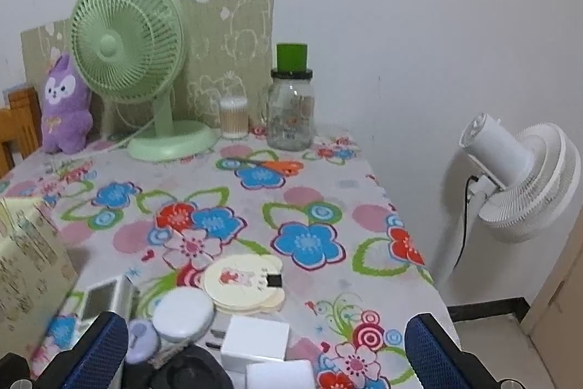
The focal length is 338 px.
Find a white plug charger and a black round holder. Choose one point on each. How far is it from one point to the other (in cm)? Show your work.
White plug charger: pixel (256, 341), depth ≈ 23.0 cm
Black round holder: pixel (192, 383), depth ≈ 21.4 cm
Gap in the image plane ≈ 5.3 cm
Depth gap = 23.0 − 21.4 = 1.6 cm
Distance = √(gap in the image plane² + depth gap²) = √(5.3² + 1.6²) = 5.5 cm
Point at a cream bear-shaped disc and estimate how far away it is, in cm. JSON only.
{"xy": [244, 287], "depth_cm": 29.6}
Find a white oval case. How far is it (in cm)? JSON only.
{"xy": [184, 313], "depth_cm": 25.9}
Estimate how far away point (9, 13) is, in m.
0.51
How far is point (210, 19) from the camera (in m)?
0.58
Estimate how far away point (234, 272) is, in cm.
31.2
